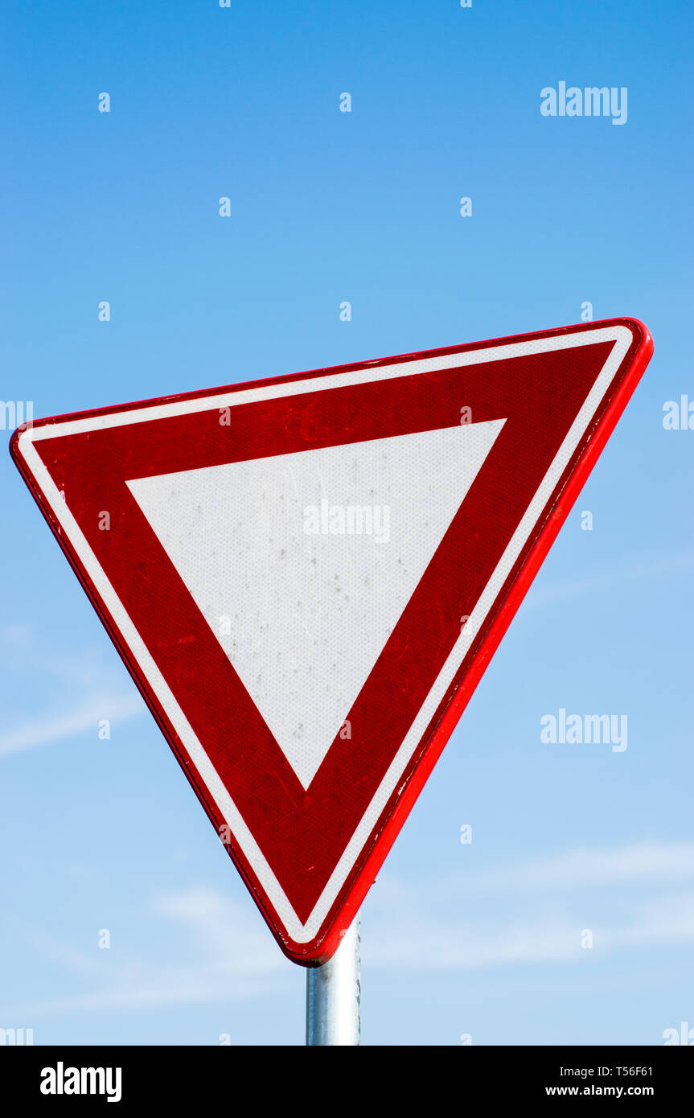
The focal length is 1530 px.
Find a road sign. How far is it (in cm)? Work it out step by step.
Location: (329, 578)
Edge pixels: (190, 779), (490, 341)
Apparent size = √((490 - 190)² + (779 - 341)²) = 531 px
Real size ≈ 58.2 cm
Depth = focal length · real size / apparent size = 1530 · 58.2 / 531 = 167.7 cm
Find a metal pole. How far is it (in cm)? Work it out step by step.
Location: (335, 994)
Edge pixels: (326, 1043), (358, 912)
Apparent size = √((358 - 326)² + (1043 - 912)²) = 135 px
Real size ≈ 13.9 cm
Depth = focal length · real size / apparent size = 1530 · 13.9 / 135 = 157.5 cm
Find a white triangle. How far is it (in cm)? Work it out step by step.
Location: (309, 573)
Edge pixels: (235, 667), (499, 419)
Apparent size = √((499 - 235)² + (667 - 419)²) = 362 px
Real size ≈ 39.9 cm
Depth = focal length · real size / apparent size = 1530 · 39.9 / 362 = 168.6 cm
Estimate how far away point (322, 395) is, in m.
1.760
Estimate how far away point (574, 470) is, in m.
1.640
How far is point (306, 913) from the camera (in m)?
1.544
